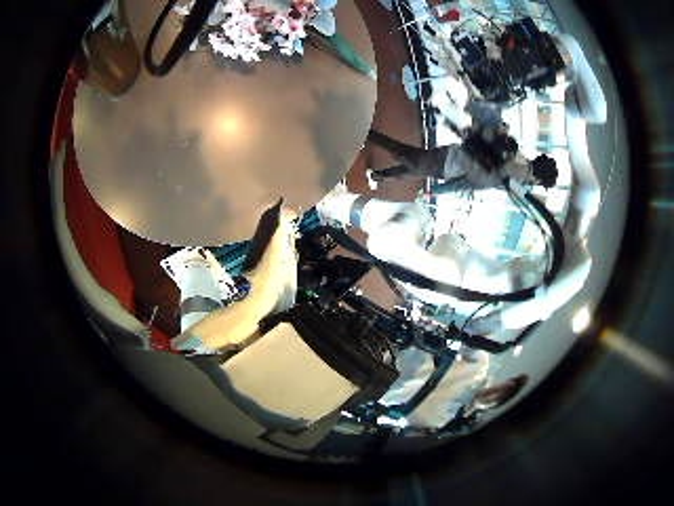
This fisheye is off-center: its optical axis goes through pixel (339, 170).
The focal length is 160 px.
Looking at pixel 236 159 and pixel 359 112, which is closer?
pixel 236 159

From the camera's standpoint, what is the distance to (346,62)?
418 millimetres

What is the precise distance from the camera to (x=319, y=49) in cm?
35.3

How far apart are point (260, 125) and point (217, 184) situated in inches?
5.50

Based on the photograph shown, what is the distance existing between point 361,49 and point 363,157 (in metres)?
1.296

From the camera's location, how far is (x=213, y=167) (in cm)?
24.0

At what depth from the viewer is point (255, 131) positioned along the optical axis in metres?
0.287

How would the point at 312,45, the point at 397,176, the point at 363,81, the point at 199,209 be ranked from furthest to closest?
1. the point at 397,176
2. the point at 363,81
3. the point at 312,45
4. the point at 199,209

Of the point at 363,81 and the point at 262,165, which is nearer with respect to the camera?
the point at 262,165

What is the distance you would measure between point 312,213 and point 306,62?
1.400 ft

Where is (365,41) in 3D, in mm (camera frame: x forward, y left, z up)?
(461, -92, 462)

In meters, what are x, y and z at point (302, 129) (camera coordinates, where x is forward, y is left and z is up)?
(0.356, 0.086, 0.096)

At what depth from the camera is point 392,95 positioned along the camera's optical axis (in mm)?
2029

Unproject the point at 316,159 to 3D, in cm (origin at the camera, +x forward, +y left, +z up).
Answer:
(39.3, 5.6, 3.0)

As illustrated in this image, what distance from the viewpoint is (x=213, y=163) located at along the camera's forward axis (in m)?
0.239

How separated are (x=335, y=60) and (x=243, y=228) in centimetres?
48.2

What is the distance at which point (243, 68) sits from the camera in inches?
9.74

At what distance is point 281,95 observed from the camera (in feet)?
1.020

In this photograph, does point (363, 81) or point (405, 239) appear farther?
point (363, 81)

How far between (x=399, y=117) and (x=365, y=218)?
2164 millimetres

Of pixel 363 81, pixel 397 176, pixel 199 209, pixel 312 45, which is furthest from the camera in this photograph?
pixel 397 176

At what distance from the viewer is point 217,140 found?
0.788 ft

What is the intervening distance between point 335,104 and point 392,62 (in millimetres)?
2294
